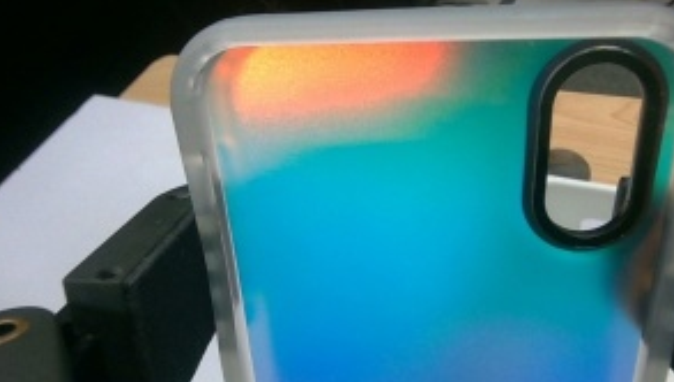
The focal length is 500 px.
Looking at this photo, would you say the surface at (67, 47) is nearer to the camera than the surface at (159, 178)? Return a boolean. false
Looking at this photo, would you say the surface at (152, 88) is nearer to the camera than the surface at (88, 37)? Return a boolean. true
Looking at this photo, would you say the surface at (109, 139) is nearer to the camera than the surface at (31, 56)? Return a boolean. true
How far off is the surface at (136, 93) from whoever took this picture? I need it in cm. 65cm
